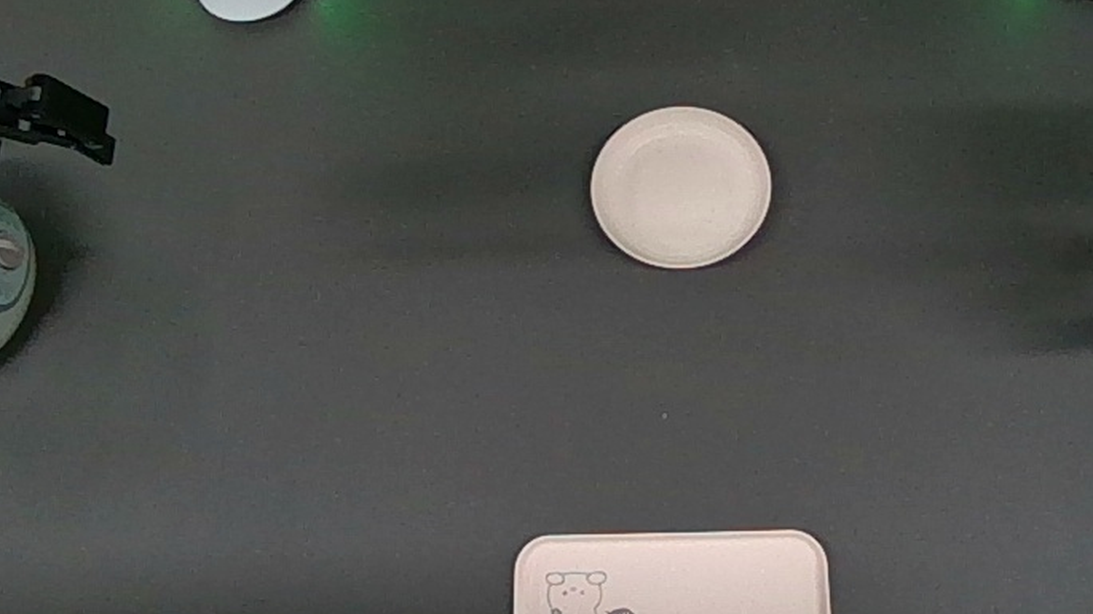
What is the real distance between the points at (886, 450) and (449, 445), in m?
0.447
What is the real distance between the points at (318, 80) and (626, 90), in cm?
36.7
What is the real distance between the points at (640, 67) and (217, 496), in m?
0.657
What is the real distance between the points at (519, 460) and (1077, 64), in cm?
77.4
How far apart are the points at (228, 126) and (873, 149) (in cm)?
74.8
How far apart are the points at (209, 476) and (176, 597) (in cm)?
12.2
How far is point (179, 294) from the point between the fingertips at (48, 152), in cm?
41.1
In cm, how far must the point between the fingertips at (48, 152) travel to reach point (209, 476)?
42.6
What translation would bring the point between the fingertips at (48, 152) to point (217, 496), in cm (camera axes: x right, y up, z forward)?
-0.6, -30.5, 31.0
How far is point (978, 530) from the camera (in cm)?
101.8
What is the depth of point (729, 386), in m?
1.085
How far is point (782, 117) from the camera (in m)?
1.191
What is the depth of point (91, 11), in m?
1.287
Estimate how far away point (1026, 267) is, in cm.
111.3
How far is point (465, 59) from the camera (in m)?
1.238
